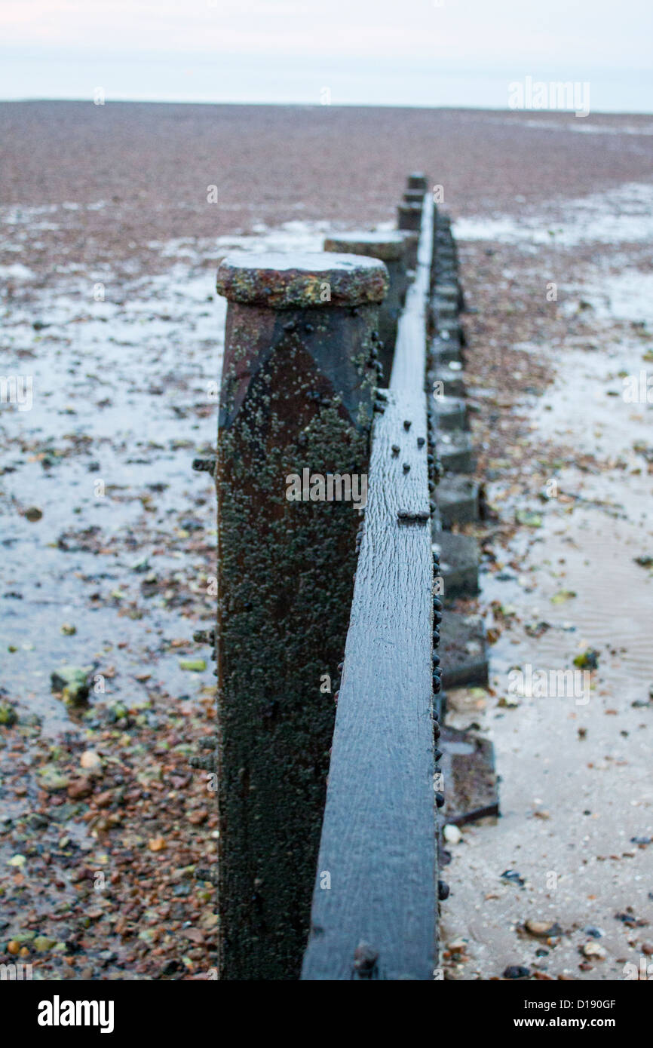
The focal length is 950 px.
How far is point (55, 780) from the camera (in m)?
4.133
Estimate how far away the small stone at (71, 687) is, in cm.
473.8
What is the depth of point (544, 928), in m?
3.541
